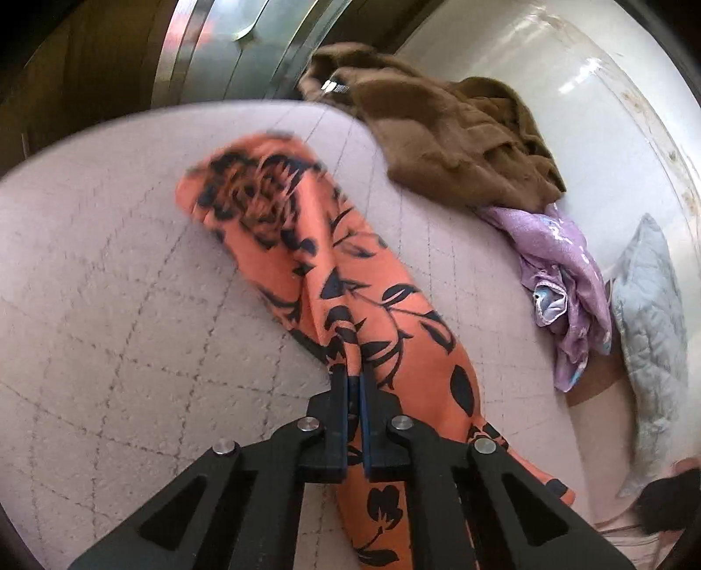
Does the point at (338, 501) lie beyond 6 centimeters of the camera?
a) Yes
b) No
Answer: a) Yes
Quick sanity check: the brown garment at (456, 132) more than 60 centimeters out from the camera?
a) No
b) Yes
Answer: a) No
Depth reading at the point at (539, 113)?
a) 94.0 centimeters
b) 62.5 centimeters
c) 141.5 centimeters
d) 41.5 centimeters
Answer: d) 41.5 centimeters
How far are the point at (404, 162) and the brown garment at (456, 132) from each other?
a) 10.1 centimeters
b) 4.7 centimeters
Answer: a) 10.1 centimeters
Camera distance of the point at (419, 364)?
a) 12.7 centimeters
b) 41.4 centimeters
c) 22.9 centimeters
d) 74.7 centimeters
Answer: a) 12.7 centimeters
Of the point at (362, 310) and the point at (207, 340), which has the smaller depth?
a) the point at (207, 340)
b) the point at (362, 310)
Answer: a) the point at (207, 340)
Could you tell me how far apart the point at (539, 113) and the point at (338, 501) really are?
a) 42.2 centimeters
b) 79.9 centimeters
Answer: b) 79.9 centimeters
